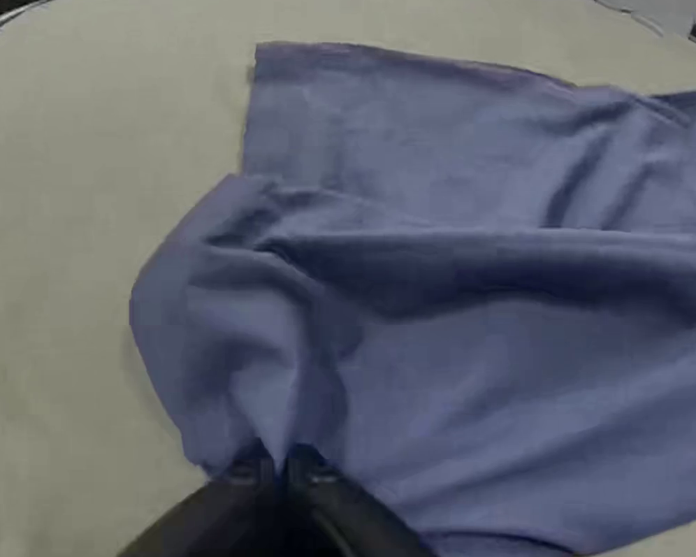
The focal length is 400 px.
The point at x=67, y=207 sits 17.3 cm from the camera.
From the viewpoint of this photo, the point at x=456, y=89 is 24.4 cm away.
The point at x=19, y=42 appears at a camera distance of 43.2 cm.
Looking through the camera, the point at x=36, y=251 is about 15.2 cm away.
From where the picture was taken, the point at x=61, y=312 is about 13.4 cm away.
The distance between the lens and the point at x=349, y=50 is 26.5 cm.
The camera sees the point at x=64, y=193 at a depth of 18.0 cm.
